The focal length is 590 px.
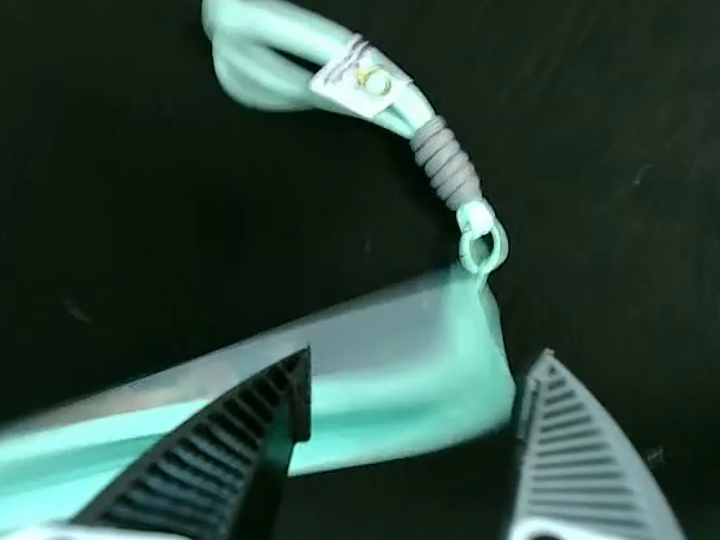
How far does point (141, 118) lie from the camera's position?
23.3cm

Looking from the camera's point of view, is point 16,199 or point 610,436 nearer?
point 610,436

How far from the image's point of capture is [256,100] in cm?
22.7

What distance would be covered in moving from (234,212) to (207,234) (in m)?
0.015

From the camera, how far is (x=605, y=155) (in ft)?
0.725

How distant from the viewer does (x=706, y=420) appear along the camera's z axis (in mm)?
239

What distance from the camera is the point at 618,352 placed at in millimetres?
237

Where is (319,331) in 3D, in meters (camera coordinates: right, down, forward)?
(-0.016, 0.025, 0.238)

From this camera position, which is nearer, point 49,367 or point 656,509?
point 656,509

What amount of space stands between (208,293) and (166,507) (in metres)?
0.164

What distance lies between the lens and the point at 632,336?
0.235 meters

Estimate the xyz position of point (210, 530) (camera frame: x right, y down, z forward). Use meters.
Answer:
(-0.022, 0.038, 0.084)

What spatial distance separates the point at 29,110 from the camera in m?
0.236

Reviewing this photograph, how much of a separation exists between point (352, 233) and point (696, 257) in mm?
131

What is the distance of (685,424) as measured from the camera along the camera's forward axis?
0.241 metres

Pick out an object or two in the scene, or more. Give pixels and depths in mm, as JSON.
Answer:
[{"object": "grey coil", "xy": [446, 163], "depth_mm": 216}]

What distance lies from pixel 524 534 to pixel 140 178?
0.675 feet
